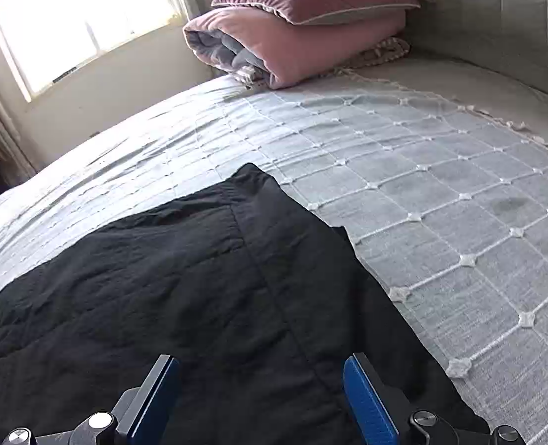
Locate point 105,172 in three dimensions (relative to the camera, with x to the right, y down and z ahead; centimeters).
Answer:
(-40.0, -13.7, 65.4)

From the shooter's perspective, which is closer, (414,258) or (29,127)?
(414,258)

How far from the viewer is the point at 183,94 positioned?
3.950 ft

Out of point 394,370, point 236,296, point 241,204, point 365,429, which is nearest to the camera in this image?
point 365,429

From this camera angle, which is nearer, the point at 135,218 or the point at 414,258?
the point at 414,258

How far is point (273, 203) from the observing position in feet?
0.901

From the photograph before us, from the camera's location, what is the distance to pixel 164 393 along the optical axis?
85mm

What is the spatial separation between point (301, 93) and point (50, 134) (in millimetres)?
2261

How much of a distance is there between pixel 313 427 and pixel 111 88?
8.359 ft

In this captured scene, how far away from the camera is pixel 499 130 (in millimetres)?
368

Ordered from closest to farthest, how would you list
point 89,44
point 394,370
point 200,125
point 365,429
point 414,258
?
1. point 365,429
2. point 394,370
3. point 414,258
4. point 200,125
5. point 89,44

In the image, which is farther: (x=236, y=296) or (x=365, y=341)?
(x=236, y=296)

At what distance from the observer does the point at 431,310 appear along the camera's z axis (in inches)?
7.36

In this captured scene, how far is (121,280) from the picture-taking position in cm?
23.2

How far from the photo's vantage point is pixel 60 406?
136 mm

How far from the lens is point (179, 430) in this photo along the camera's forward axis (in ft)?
0.407

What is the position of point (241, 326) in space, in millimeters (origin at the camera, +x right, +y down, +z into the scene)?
(-19, 61, 172)

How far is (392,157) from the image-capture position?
36.2cm

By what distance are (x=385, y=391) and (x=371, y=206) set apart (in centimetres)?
23.4

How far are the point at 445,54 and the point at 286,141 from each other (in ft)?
2.169

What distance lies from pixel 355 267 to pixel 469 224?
149mm

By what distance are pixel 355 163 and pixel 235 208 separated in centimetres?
16.3

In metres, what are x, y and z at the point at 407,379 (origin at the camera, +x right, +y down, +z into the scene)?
(0.062, 0.068, 0.116)
